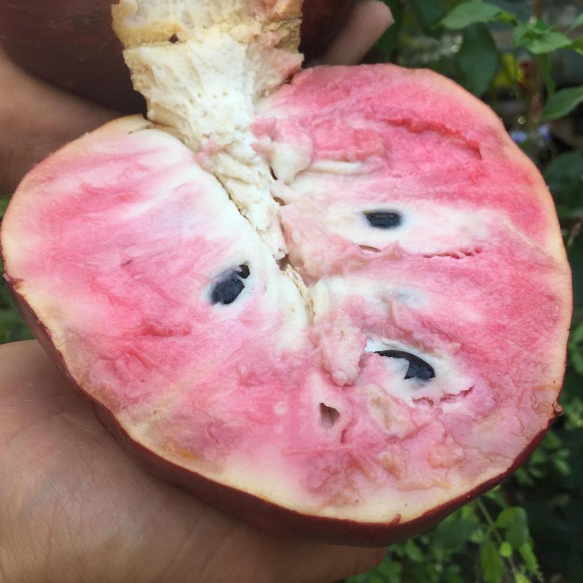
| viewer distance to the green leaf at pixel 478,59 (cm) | 47 |
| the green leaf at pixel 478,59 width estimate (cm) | 2 |
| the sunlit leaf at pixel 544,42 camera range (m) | 0.43 |
